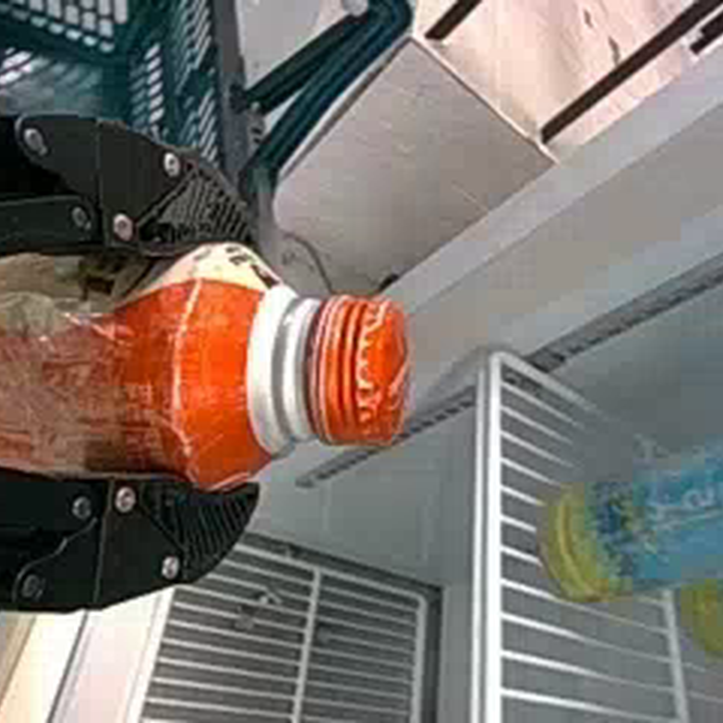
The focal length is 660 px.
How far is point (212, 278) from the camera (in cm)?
13.7
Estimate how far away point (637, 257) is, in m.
0.347
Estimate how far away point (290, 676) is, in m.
0.703
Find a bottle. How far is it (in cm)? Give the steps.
Pixel: (106, 366)
Opposite edges: (161, 260), (161, 471)
Span in pixels = 471 - 260 = 211 px
Real span ≈ 4.4 cm
Distance = focal length * real span / span in pixels = 660 * 4.4 / 211 = 13.8 cm
